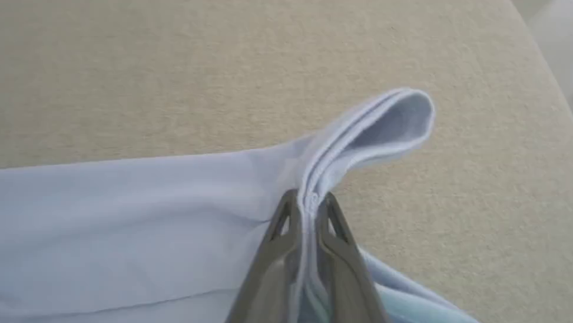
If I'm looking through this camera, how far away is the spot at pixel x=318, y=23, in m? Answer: 0.278
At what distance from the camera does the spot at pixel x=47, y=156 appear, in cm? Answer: 22.1
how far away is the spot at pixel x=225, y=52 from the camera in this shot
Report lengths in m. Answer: 0.261
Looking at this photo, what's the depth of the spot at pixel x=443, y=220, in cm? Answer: 20.8
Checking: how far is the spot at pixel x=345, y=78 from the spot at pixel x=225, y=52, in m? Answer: 0.108
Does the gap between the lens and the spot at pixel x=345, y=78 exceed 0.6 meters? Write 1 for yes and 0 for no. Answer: 0
